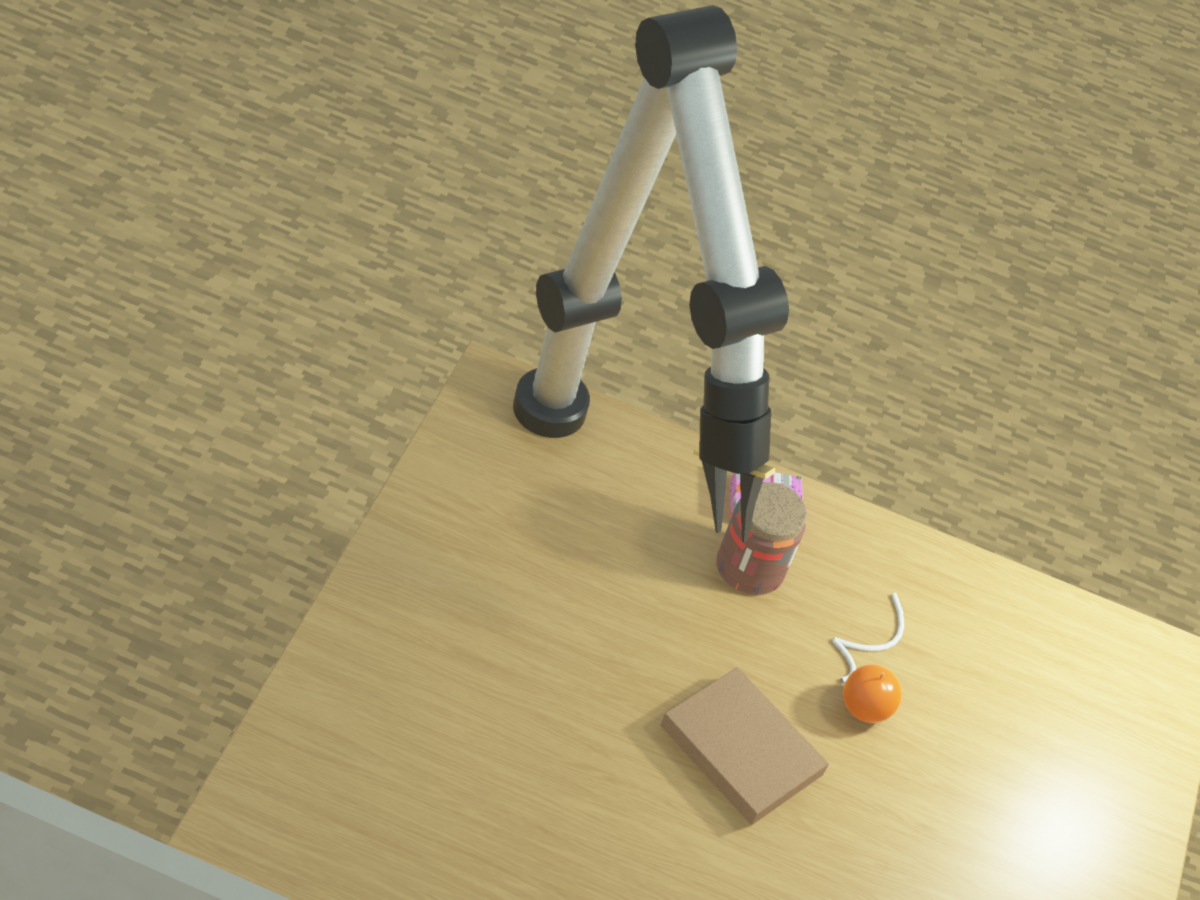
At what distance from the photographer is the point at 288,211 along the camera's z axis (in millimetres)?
3447

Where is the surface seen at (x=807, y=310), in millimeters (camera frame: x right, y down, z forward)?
(358, -241, 3529)

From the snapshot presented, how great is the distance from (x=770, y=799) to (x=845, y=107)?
6.857ft

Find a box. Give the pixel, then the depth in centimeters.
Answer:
(744, 745), 214.0 centimeters

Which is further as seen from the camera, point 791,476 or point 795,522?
point 791,476

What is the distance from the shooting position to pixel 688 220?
3619 mm

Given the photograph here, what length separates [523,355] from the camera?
3336mm

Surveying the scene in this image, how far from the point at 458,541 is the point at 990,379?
1.498 meters

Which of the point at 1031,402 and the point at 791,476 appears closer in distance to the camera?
the point at 791,476

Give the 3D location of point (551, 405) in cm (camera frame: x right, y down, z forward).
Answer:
(-5.6, -5.2, 237.6)

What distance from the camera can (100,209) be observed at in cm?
336.9

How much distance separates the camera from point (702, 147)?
1.933 metres

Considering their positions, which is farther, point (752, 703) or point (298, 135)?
point (298, 135)

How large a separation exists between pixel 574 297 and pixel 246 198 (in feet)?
4.478

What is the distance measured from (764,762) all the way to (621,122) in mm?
1876

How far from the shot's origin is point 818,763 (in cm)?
214.3

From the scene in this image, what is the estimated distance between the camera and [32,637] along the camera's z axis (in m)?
2.823

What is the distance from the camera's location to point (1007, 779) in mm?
2206
